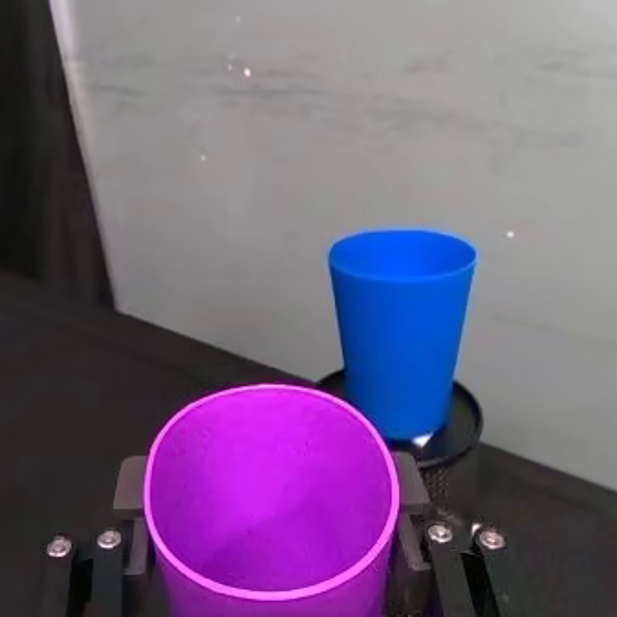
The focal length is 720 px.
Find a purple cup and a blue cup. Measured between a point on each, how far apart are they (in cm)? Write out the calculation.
Purple cup: at (271, 487), depth ≈ 17.2 cm
Blue cup: at (401, 282), depth ≈ 28.6 cm
Offset across the image ≈ 7.5 cm
Depth offset = 28.6 - 17.2 = 11.4 cm
Straight-line distance = sqrt(offset across the image^2 + depth offset^2) = sqrt(7.5^2 + 11.4^2) = 13.6 cm
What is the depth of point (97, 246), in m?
1.13
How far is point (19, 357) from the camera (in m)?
0.62
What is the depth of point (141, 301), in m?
1.15
